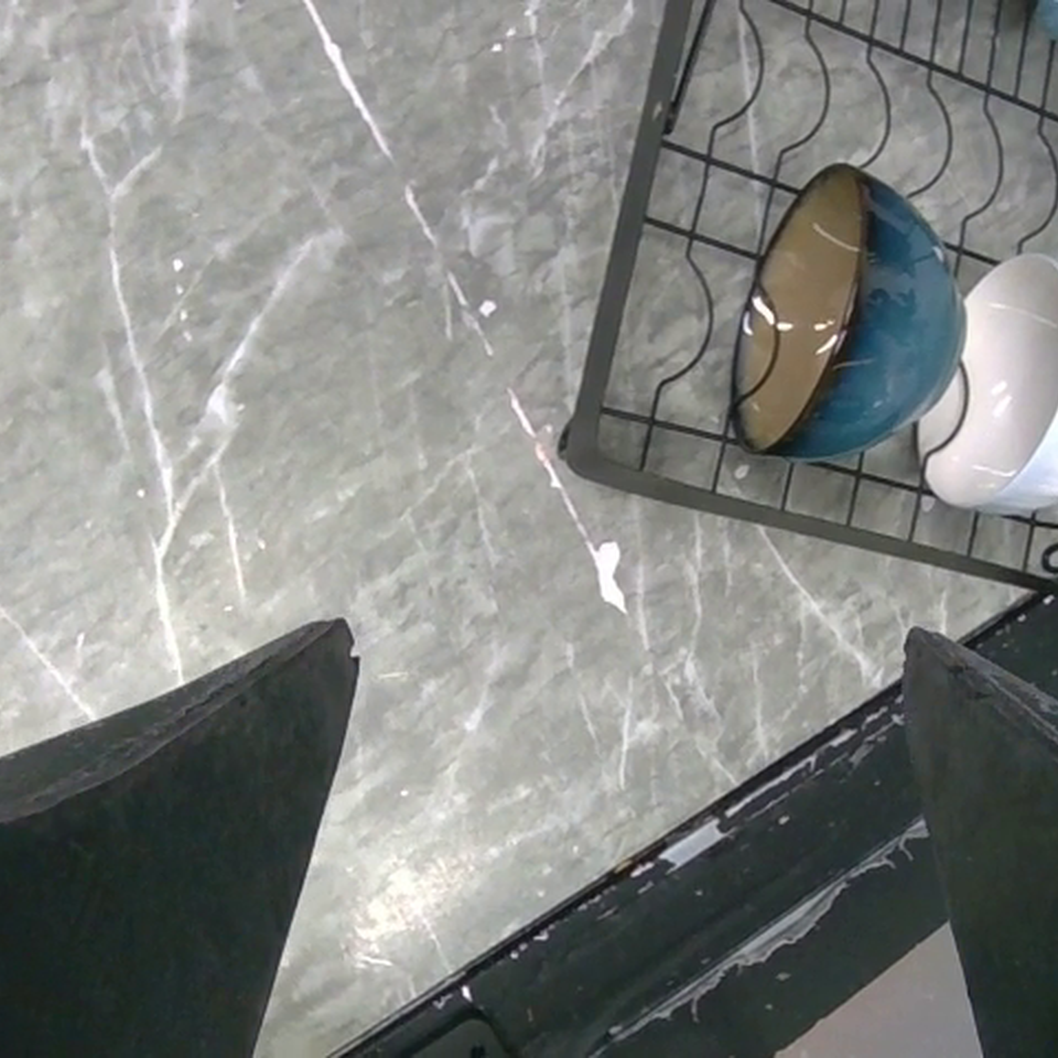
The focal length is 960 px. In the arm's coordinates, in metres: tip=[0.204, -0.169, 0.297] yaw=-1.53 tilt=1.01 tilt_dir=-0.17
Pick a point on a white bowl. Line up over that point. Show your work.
White bowl: at (1032, 424)
Spot straight below the gripper: (435, 627)
Offset right in the image ≈ 0.229 m
Offset up in the image ≈ 0.088 m
Image right, in the arm's axes = (cos(yaw), sin(yaw)) = (cos(-1.53), sin(-1.53)) = (0.041, -0.999)
Image up, in the arm's axes = (-sin(yaw), cos(yaw)) = (0.999, 0.041)
Move = offset right × image right + offset up × image up = 0.229 × (0.041, -0.999) + 0.088 × (0.999, 0.041) = (0.097, -0.225) m
Target = tip + move = (0.204, -0.169) + (0.097, -0.225) = (0.301, -0.394) m
Length of the move = √(0.097² + (-0.225)²) = 0.245 m
Lined up before the move (within 0.02 m)? 0.245 ≥ 0.02, so no
